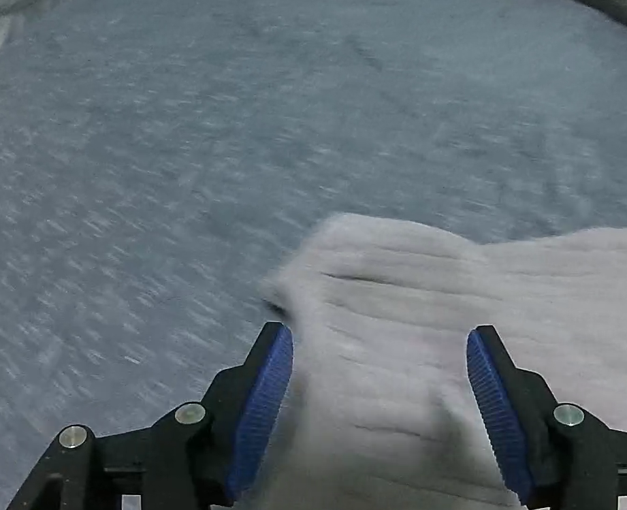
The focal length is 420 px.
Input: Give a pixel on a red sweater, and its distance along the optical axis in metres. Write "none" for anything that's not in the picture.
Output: none
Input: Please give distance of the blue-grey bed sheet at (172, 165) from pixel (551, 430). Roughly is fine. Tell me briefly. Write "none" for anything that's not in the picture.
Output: Around 0.27 m, point to point.
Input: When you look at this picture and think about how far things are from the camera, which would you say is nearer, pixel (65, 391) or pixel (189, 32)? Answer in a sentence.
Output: It's pixel (65, 391).
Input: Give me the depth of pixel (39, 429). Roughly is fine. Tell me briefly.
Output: Looks like 0.18 m.
